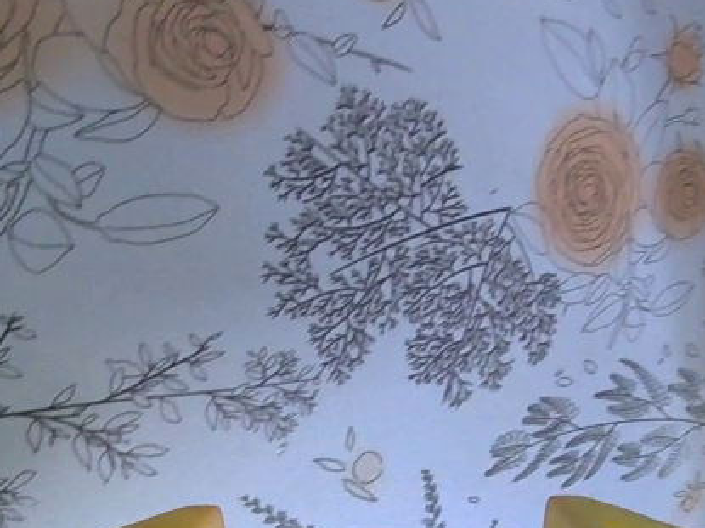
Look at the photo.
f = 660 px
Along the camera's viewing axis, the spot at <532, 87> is 15.8 cm out.
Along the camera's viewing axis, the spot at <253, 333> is 12.5 cm out.
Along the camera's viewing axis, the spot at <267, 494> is 12.8 cm out.
